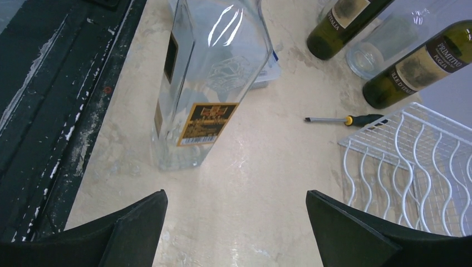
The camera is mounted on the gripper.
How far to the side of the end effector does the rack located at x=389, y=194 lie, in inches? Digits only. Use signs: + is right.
+11.2
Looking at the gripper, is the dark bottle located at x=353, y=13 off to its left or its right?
right
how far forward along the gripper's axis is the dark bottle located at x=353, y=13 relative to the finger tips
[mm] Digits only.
380
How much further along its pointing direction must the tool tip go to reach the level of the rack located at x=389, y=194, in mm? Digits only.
173
